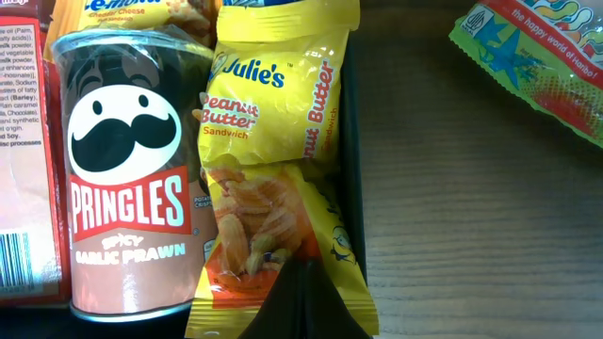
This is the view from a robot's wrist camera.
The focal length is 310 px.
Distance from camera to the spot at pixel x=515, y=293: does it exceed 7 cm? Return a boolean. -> True
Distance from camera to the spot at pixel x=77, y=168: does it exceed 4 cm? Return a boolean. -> True
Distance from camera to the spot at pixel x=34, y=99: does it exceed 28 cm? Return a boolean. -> False
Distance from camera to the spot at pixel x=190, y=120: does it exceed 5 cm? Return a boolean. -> True
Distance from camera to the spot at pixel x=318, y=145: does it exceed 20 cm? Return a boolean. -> False
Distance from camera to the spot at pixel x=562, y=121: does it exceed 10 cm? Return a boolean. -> True
